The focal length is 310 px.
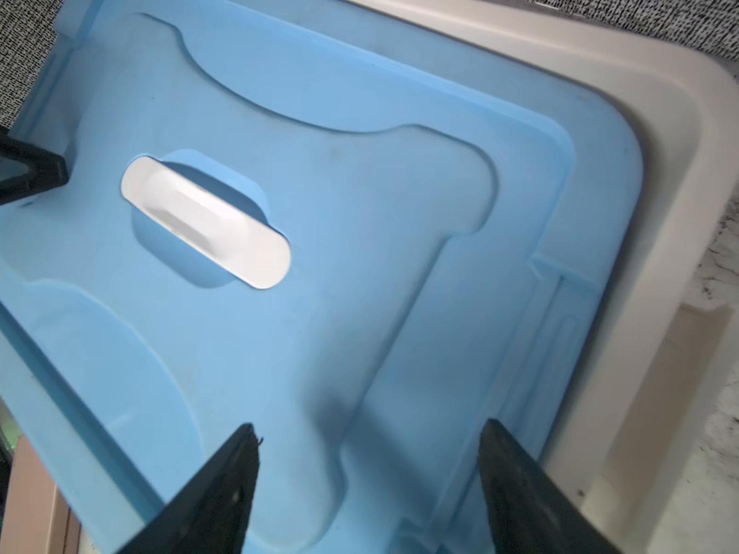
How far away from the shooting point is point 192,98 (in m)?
0.157

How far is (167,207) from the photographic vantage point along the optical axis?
0.488ft

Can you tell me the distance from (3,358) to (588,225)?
0.264 meters

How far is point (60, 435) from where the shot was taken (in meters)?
0.137

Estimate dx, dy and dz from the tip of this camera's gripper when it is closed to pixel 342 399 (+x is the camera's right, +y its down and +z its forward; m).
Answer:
(-0.007, -0.005, 0.019)

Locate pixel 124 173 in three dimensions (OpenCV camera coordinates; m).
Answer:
(-0.129, -0.051, 0.159)

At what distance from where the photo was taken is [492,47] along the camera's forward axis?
0.116 metres

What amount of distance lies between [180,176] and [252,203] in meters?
0.045

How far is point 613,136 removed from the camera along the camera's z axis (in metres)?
0.101

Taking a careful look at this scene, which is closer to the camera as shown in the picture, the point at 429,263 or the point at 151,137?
the point at 429,263

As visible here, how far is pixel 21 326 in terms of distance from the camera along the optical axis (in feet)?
0.550

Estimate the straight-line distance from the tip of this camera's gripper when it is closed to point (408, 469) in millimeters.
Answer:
24

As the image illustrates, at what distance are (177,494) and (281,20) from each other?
0.596ft

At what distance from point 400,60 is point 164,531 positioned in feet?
0.500

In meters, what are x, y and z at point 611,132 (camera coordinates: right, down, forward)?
(0.079, -0.044, 0.102)

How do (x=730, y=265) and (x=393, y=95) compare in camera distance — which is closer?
(x=393, y=95)

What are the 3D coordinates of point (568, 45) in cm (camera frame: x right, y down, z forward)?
(6.8, -7.4, 10.5)

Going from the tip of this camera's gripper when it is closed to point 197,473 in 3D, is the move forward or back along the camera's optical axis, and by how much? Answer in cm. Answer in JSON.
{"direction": "back", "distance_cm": 2.2}

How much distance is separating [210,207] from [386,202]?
0.279 ft

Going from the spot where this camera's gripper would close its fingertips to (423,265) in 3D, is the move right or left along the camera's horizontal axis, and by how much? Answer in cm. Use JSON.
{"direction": "right", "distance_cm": 2.3}

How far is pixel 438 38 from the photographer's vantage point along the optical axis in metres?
0.121

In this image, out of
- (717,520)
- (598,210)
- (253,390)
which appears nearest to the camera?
(598,210)

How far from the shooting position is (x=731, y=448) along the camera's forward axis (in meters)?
0.224

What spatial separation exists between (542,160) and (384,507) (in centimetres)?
12.4

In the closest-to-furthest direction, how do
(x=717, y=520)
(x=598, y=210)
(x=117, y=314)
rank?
(x=598, y=210)
(x=117, y=314)
(x=717, y=520)

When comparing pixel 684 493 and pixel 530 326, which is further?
pixel 684 493

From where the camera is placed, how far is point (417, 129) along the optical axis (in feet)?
0.401
